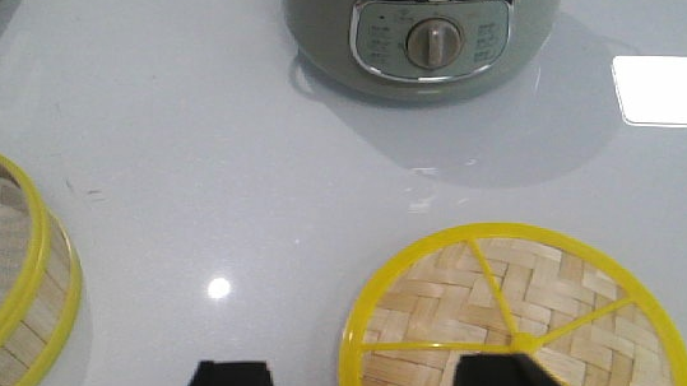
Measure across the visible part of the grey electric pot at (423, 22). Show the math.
Actual span ≈ 22.1 cm
Edge pixels: (287, 21), (552, 21)
Apparent span = 552 - 287 = 265 px
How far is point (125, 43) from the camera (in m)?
0.61
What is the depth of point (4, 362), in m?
0.38
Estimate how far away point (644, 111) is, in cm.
54.7
